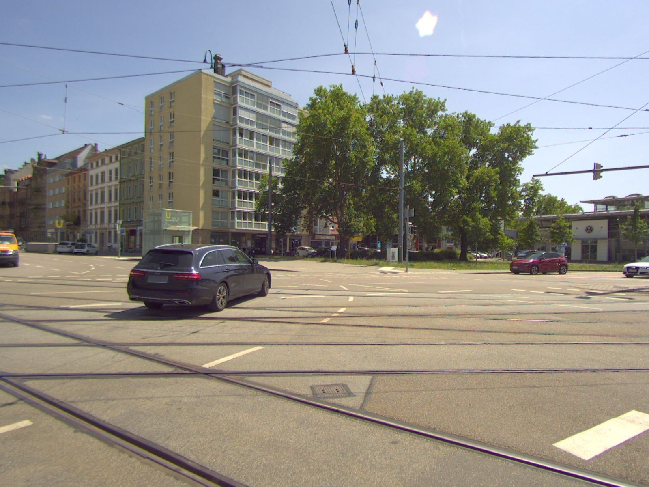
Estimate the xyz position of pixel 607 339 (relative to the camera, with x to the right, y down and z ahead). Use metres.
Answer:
(4.65, 1.52, 6.49)

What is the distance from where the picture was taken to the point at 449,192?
55.1 m

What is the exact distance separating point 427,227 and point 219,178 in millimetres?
29123

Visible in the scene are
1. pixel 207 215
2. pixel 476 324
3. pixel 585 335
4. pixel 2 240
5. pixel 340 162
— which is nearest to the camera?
pixel 585 335

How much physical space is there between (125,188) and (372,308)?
66.0 meters

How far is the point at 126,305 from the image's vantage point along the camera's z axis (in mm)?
9001

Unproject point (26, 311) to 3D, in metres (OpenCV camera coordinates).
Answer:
(-5.89, 1.30, 7.98)

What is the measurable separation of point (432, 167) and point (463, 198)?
6042 mm

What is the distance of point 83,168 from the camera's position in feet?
253

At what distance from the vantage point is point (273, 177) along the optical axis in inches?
1949

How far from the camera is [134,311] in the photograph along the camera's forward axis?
327 inches

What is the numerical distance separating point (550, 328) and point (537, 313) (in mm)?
1941

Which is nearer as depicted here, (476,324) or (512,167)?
(476,324)

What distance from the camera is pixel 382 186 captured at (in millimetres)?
45690

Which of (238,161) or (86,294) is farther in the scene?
(238,161)

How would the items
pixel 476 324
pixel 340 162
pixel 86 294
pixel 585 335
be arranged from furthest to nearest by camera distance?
pixel 340 162 → pixel 86 294 → pixel 476 324 → pixel 585 335

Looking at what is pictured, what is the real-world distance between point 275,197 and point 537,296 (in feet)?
126

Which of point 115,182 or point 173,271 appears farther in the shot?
point 115,182

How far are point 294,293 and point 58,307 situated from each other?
5668 mm

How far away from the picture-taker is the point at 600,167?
68.8ft

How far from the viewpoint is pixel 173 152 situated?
180ft

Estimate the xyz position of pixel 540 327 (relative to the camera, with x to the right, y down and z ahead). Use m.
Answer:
(4.02, 1.50, 7.37)

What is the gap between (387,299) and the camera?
10643 mm
